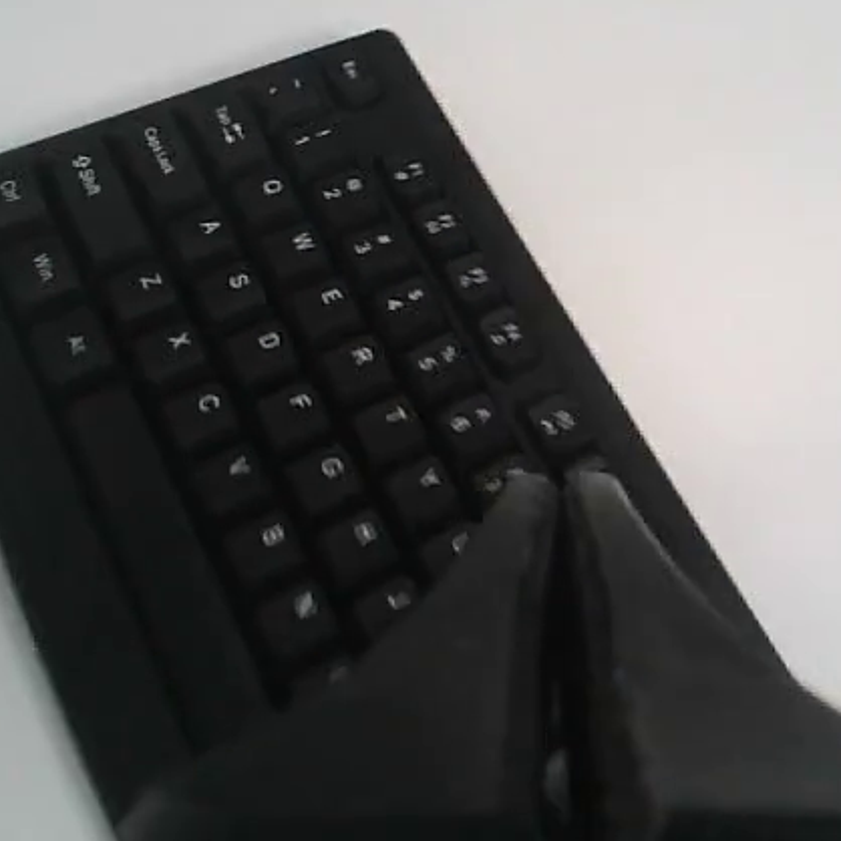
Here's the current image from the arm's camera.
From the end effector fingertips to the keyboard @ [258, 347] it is 5.9in.
